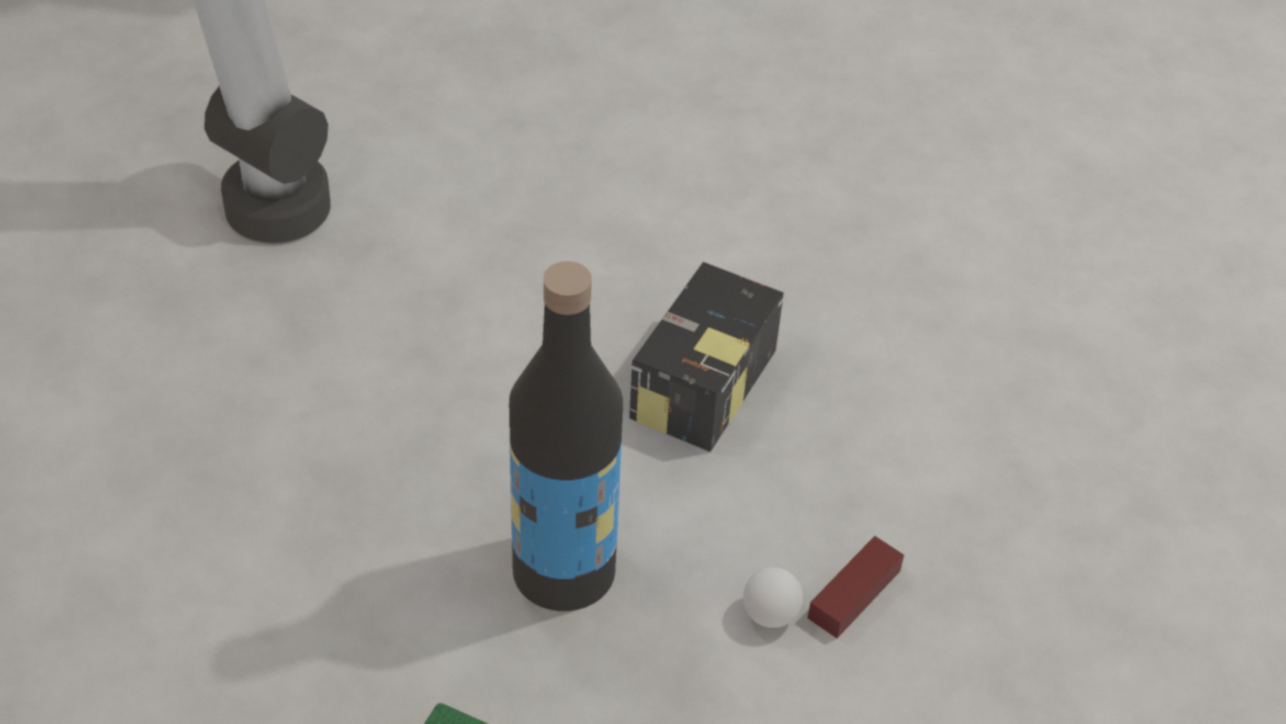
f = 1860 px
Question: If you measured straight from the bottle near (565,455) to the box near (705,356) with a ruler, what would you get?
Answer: approx. 0.24 m

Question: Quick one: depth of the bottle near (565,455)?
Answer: approx. 1.21 m

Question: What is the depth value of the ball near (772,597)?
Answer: approx. 1.31 m

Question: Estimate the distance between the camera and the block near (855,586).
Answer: approx. 1.34 m

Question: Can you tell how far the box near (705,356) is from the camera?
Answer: approx. 1.42 m

